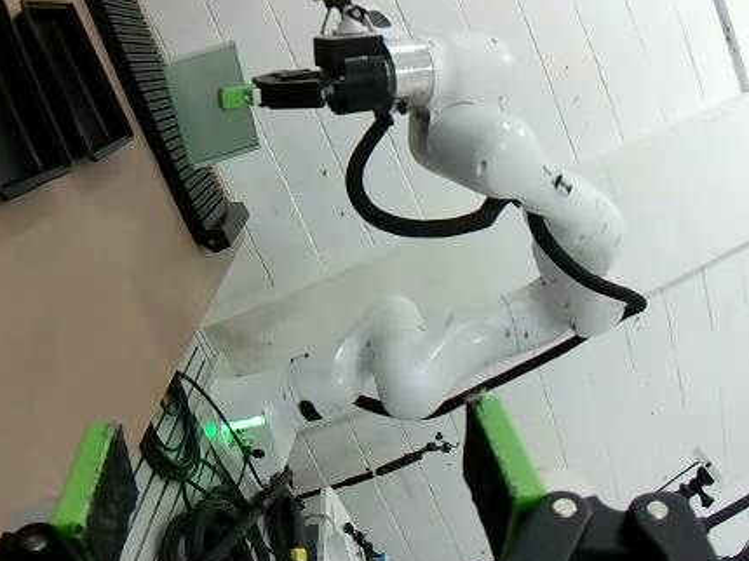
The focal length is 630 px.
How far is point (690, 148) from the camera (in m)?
1.937
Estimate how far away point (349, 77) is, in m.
0.635
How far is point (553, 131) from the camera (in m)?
2.022
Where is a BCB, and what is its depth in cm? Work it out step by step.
Pixel: (209, 103)
Opposite edges: (200, 52), (229, 159)
Apparent size = √((229 − 200)² + (159 − 52)²) = 111 px
Actual size ≈ 11.5 cm
Depth = focal length × actual size ÷ apparent size = 630 × 11.5 ÷ 111 = 65.3 cm
